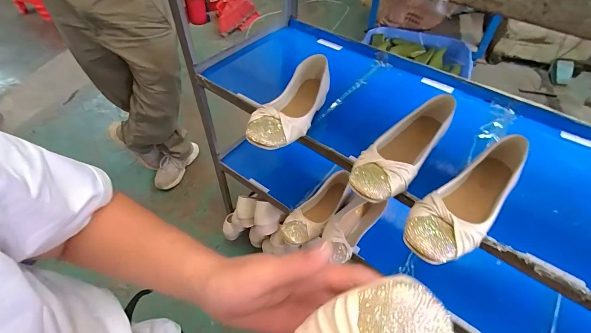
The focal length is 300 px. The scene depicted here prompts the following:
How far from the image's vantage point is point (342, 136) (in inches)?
23.85

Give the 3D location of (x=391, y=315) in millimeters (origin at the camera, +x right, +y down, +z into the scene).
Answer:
(57, 89, 180)

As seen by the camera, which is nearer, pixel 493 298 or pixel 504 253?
pixel 504 253

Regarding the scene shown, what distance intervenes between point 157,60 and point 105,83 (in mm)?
244

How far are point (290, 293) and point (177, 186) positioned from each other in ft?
3.752

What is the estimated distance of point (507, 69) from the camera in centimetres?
180.1

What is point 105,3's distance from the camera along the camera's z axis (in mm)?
743

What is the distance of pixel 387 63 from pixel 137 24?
0.647 metres

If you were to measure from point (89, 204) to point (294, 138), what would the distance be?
291 mm

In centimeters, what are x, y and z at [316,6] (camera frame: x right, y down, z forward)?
(17.2, -130.6, 245.6)

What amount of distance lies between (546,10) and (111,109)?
1727 mm

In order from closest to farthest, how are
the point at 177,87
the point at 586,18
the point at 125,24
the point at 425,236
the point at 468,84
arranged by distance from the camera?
the point at 586,18 < the point at 425,236 < the point at 468,84 < the point at 125,24 < the point at 177,87

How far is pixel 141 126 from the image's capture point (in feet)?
3.432

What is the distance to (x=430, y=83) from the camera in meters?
0.682

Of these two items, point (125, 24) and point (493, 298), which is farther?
point (125, 24)

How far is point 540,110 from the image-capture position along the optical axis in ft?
1.977

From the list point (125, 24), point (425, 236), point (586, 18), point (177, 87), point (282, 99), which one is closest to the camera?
point (586, 18)

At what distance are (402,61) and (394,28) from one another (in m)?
1.306

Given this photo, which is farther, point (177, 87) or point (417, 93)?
point (177, 87)

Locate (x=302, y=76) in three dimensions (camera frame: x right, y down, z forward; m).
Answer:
(0.013, -0.176, 0.587)

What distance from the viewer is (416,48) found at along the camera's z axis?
178.2cm

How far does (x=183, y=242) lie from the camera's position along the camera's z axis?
29.9cm

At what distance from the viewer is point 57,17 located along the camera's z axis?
76.6 centimetres
